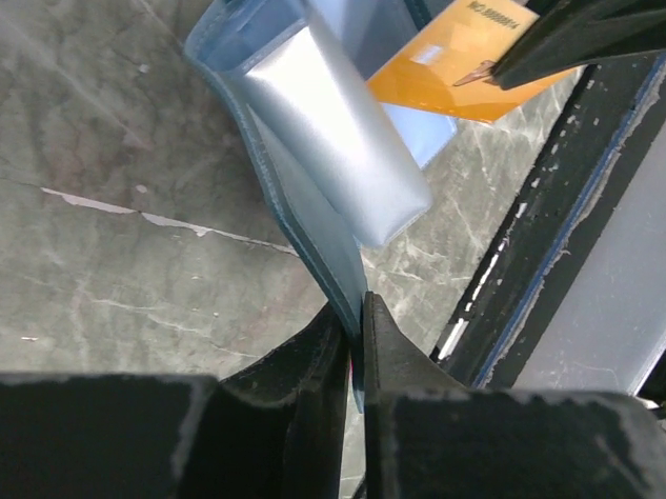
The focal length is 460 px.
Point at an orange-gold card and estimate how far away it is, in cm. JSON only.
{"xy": [436, 78], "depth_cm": 15.7}
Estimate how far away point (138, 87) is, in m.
0.131
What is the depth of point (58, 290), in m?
0.142
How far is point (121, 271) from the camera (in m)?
0.151
